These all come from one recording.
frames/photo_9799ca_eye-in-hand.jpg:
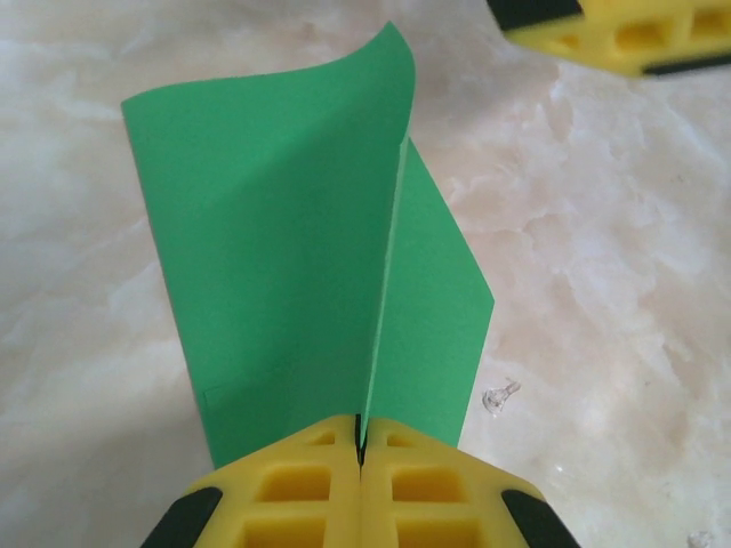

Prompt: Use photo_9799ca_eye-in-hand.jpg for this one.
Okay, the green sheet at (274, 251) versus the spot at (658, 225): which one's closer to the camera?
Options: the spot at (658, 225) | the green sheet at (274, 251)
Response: the green sheet at (274, 251)

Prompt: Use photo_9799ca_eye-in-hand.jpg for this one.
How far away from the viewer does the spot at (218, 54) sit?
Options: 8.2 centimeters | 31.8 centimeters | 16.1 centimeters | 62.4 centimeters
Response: 16.1 centimeters

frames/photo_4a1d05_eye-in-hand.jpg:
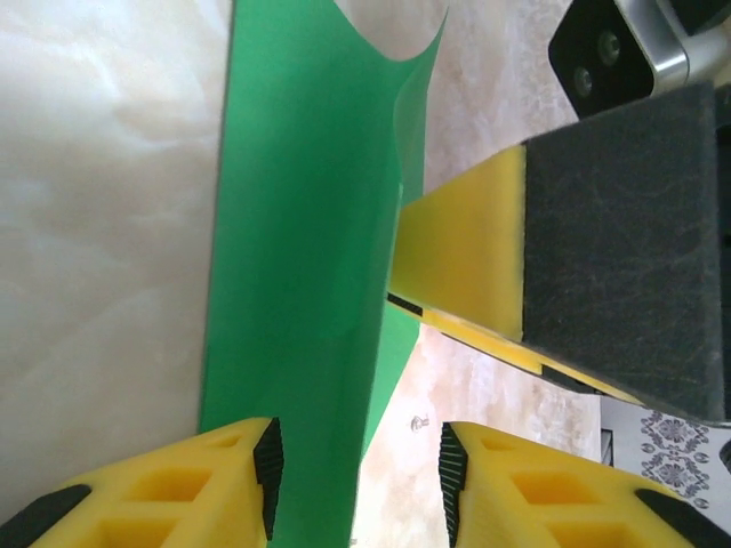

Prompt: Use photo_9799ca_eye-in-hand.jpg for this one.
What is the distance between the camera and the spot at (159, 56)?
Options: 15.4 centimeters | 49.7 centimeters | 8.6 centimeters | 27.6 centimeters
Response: 15.4 centimeters

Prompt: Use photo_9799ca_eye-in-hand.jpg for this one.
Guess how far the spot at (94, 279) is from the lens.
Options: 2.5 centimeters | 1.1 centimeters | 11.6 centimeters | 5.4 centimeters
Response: 11.6 centimeters

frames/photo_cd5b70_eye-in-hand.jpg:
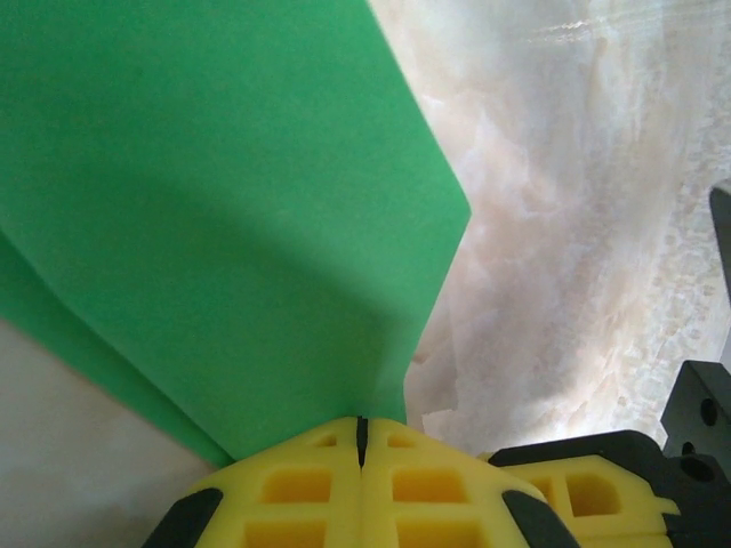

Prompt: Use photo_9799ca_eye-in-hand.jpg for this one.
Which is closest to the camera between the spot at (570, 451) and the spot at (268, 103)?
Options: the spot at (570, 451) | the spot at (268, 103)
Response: the spot at (570, 451)

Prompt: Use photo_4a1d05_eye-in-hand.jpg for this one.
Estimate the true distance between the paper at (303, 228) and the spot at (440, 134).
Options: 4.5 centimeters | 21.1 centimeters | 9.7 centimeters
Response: 9.7 centimeters

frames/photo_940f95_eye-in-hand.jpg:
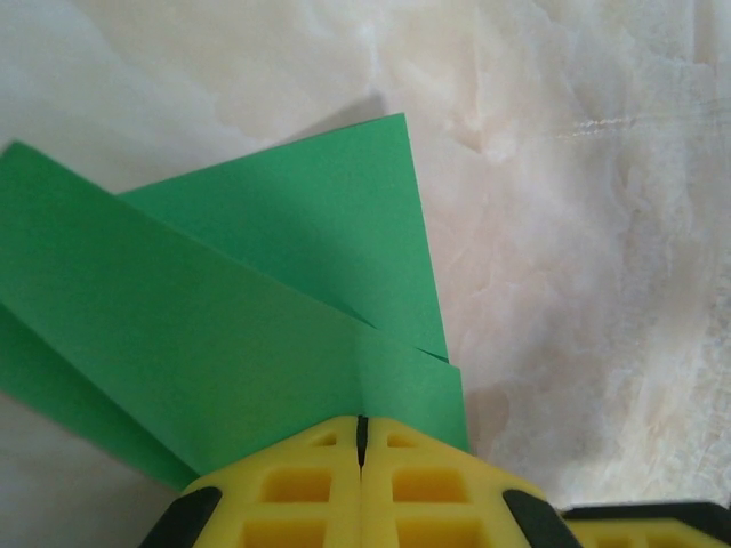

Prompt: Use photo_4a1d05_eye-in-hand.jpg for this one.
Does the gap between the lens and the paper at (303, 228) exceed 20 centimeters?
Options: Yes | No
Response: No

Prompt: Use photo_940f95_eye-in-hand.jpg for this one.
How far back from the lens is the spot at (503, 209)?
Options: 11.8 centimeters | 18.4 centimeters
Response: 11.8 centimeters

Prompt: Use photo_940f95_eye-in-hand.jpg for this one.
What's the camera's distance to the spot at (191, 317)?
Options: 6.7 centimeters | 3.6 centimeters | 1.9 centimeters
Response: 6.7 centimeters

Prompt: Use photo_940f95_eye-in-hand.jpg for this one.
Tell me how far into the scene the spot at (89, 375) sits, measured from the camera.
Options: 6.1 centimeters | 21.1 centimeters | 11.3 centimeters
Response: 6.1 centimeters

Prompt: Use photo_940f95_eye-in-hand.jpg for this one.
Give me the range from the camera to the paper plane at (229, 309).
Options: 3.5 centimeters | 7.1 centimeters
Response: 7.1 centimeters

